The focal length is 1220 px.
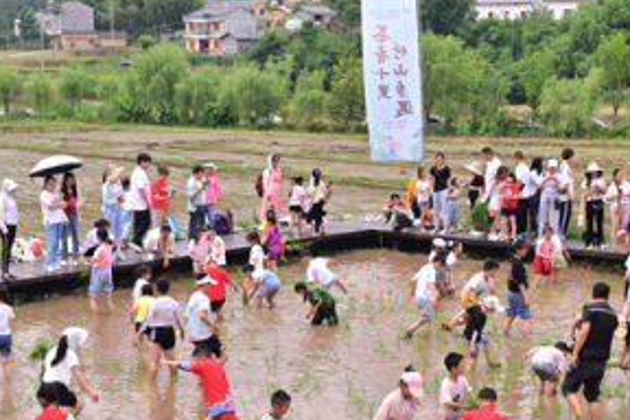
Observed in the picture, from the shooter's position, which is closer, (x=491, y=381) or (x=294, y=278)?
(x=491, y=381)

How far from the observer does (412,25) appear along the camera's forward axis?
25154mm

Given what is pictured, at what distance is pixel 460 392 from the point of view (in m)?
10.6

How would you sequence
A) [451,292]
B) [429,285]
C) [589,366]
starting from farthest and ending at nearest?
[451,292]
[429,285]
[589,366]

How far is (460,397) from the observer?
10.7 meters

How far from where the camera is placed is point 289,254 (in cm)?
2222

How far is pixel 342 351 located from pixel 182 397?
107 inches

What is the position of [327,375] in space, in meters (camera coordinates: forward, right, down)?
(14.39, 0.14, 1.94)

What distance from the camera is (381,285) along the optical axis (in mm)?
19984

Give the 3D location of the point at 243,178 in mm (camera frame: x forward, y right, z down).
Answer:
(37678, -2132, -952)

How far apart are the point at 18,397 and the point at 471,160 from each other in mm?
29935

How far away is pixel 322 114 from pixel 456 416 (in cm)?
4889

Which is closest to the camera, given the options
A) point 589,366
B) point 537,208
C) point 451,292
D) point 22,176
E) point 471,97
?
point 589,366

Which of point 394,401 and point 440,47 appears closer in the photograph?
point 394,401

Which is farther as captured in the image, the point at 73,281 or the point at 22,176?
the point at 22,176

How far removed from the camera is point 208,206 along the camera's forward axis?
21.2m

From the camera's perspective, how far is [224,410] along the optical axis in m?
11.0

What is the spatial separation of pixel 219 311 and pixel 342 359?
214 cm

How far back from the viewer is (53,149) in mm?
49970

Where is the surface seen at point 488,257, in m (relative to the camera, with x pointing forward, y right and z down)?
(22.14, 3.17, 0.85)

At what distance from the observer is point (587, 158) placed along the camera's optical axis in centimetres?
4356

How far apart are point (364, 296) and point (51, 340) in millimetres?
5024

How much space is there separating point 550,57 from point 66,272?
63007 millimetres
